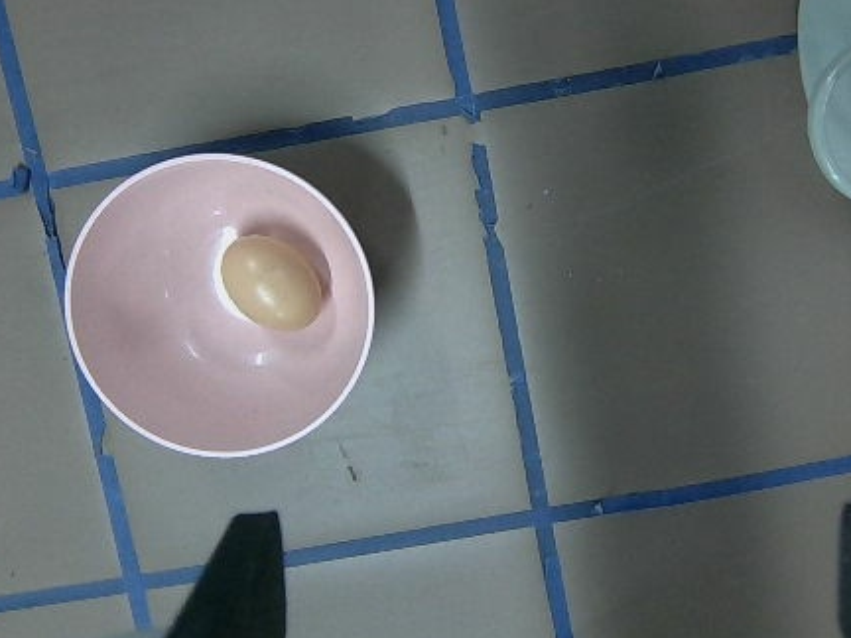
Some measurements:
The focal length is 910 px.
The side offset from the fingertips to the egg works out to 122 millimetres to the left.
